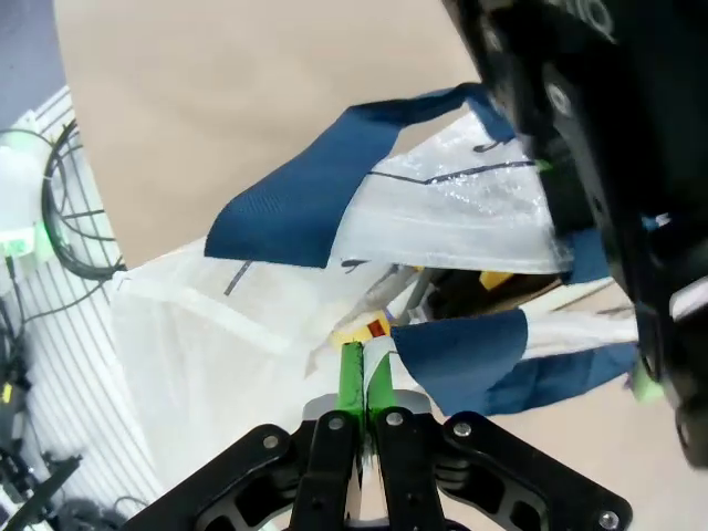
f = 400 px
<question>Give the depth of the spot at pixel (448, 65) relative to the camera. (Unit: cm) Tell me briefly.</question>
<answer>Estimated at 33.2 centimetres.</answer>
<question>How far from the camera would you say the spot at pixel (299, 465) is? (Unit: cm) Tell me briefly.</question>
<answer>Roughly 9.5 centimetres from the viewpoint.</answer>
<question>Say the depth of the spot at pixel (363, 284). (Unit: cm) Tell me briefly.</question>
<answer>Maybe 35.0 centimetres.</answer>
<question>Identify whichever of the spot at pixel (45, 242) and the spot at pixel (283, 94) lies farther from the camera. Tell me briefly.</question>
<answer>The more distant is the spot at pixel (45, 242).</answer>
<question>What is the distance between the camera and the spot at pixel (86, 183)? (Unit: cm) Tell me briefly.</question>
<answer>About 47.6 centimetres from the camera.</answer>
<question>Give me the depth of the spot at pixel (555, 492). (Unit: cm) Tell me briefly.</question>
<answer>I'd say 7.2 centimetres.</answer>
